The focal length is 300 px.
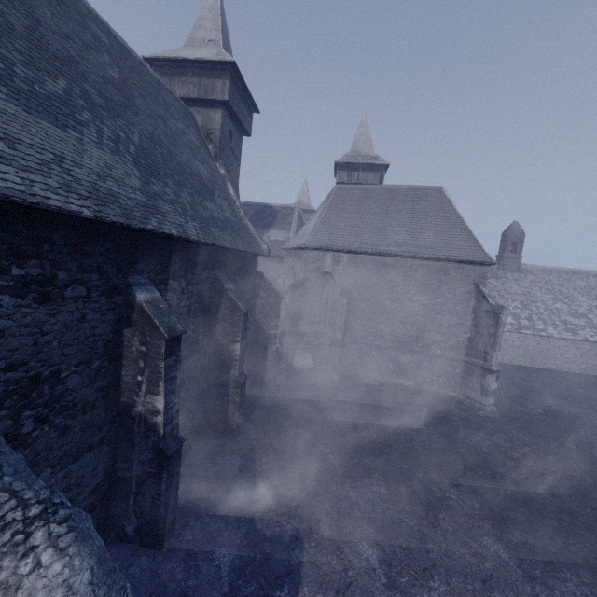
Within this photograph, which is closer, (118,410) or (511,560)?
(118,410)

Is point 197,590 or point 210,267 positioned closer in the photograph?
point 197,590

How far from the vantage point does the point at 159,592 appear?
5750mm

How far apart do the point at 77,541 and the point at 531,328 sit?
31.7 m

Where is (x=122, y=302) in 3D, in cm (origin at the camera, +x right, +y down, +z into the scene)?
(-361, 9, 612)

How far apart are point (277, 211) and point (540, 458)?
2314 cm

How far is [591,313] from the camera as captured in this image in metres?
26.4

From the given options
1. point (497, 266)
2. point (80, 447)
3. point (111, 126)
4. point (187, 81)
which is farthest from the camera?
point (497, 266)

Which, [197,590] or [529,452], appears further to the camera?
[529,452]

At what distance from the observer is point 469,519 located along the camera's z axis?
27.3 feet

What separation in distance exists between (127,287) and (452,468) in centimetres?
1172

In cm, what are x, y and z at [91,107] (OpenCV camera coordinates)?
(-451, -417, 652)

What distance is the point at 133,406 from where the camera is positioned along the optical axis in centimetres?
633

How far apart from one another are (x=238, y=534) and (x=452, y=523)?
573 cm

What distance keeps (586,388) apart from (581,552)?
1887 cm

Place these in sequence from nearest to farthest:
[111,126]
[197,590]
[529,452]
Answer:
[197,590], [111,126], [529,452]

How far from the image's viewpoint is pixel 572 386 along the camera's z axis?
69.7 ft

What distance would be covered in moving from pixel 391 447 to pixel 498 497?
3461 mm

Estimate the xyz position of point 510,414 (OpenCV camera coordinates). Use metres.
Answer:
(11.00, 6.02, 15.48)

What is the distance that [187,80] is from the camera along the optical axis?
14.0 metres

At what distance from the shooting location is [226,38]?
50.3 feet

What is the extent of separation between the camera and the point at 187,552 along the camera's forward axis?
6582 millimetres

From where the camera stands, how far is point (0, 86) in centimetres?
449
